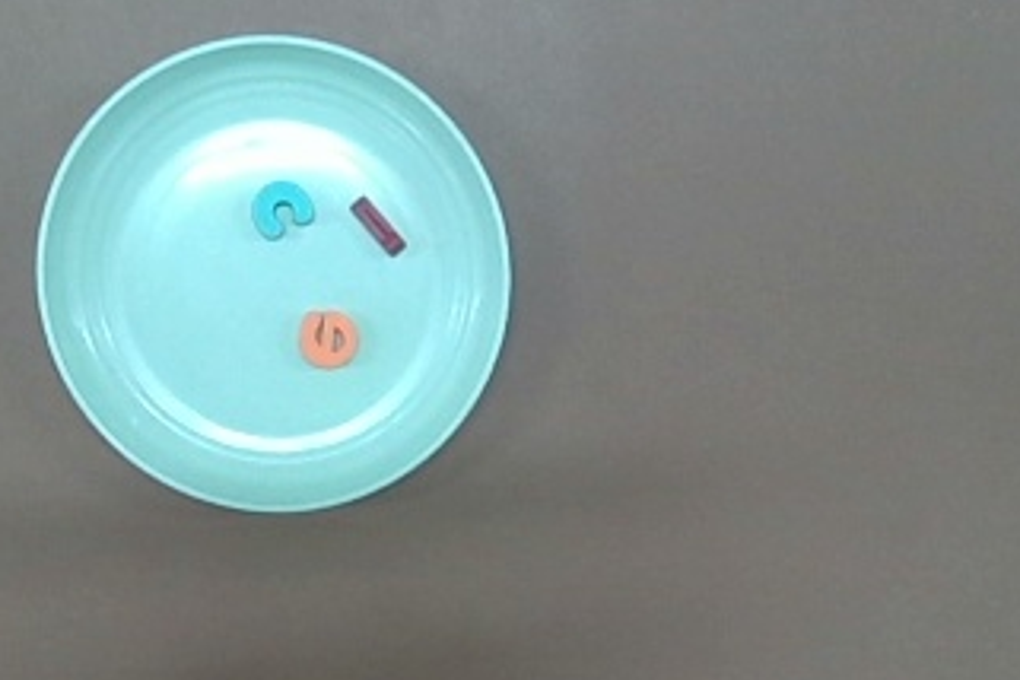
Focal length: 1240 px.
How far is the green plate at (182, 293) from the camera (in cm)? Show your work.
True size ~ 19.7 cm
Opposite edges: (166, 60), (379, 486)
Size in pixels = sqrt((379 - 166)**2 + (486 - 60)**2) = 476 px
Distance from the camera = focal length * true size / size in pixels = 1240 * 19.7 / 476 = 51.3 cm
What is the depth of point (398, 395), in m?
0.543
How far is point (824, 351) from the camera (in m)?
0.558
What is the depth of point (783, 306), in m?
0.553
